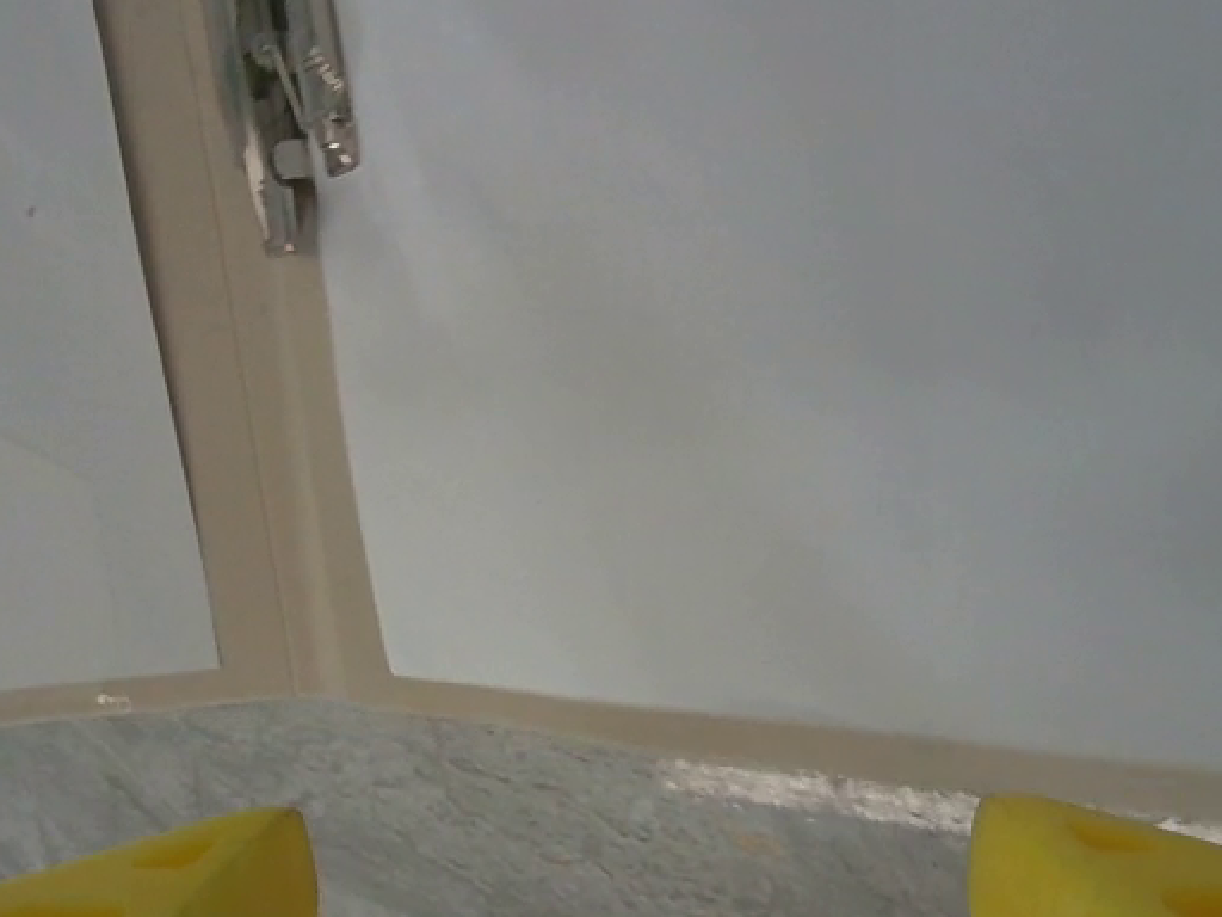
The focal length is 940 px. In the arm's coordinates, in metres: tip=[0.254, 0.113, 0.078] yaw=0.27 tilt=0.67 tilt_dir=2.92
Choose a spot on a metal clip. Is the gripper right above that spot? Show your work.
Metal clip: at (280, 72)
Where the gripper would land: (881, 663)
Error right in the image ≈ -0.128 m
Error up in the image ≈ 0.110 m
Image right, in the arm's axes = (cos(yaw), sin(yaw)) = (cos(0.27), sin(0.27)) = (0.964, 0.267)
Image up, in the arm's axes = (-sin(yaw), cos(yaw)) = (-0.267, 0.964)
Move = error right * image right + error up * image up = -0.128 * (0.964, 0.267) + 0.110 * (-0.267, 0.964) = (-0.153, 0.072) m
New position = tip + move = (0.254, 0.113) + (-0.153, 0.072) = (0.101, 0.185) m
Length of the move = sqrt((-0.153)^2 + 0.072^2) = 0.169 m
Lined up (within 0.02 m)? 0.169 >= 0.02, so no
